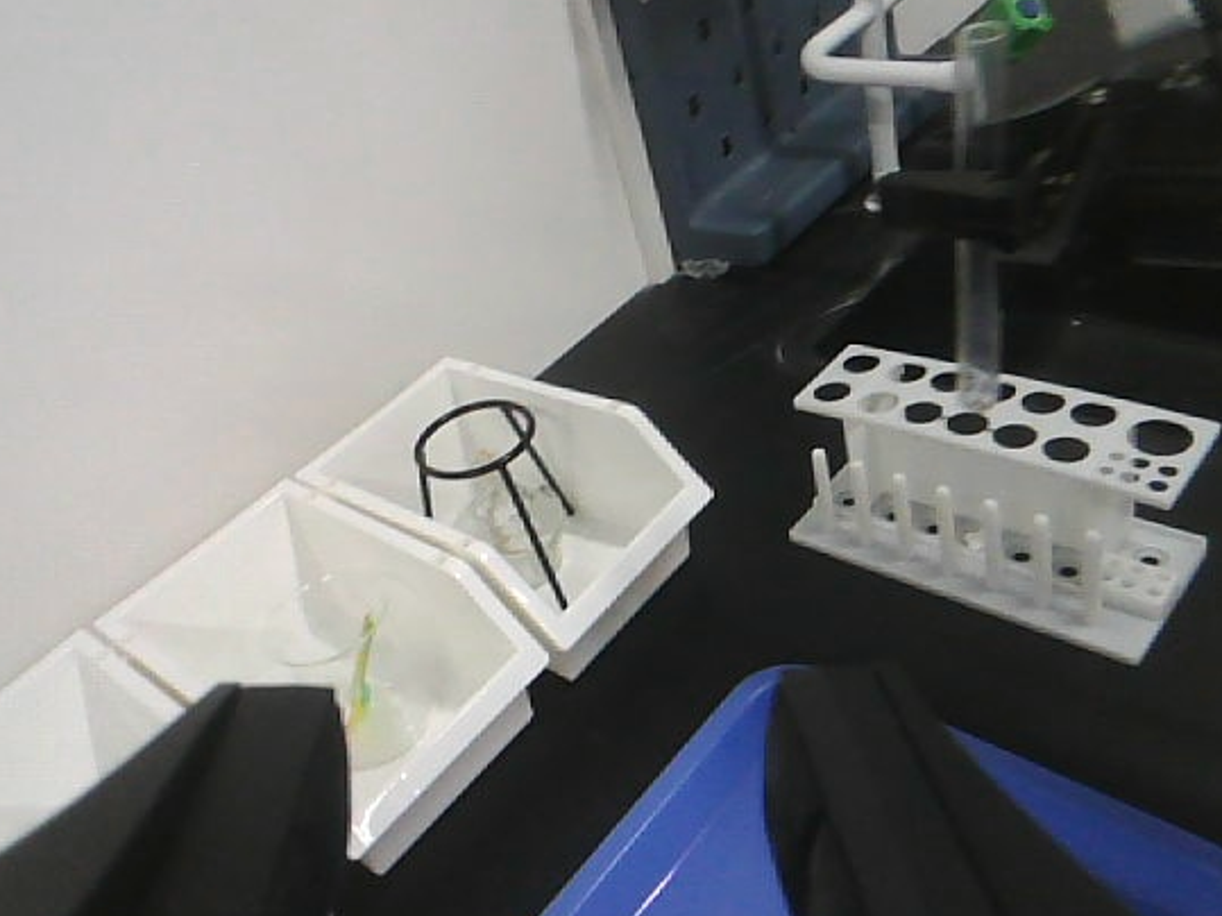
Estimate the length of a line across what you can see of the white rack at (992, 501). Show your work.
Real span ≈ 13.9 cm
Edges: (968, 604), (1023, 377)
Apparent span = √((1023 − 968)² + (604 − 377)²) = 234 px
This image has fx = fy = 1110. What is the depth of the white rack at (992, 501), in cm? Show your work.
Depth = focal length × real span / apparent span = 1110 × 13.9 / 234 = 65.9 cm
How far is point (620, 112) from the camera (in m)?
0.99
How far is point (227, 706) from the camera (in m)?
0.11
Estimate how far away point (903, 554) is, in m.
0.70
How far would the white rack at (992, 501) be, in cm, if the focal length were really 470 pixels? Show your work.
Depth = focal length × real span / apparent span = 470 × 13.9 / 234 = 27.9 cm
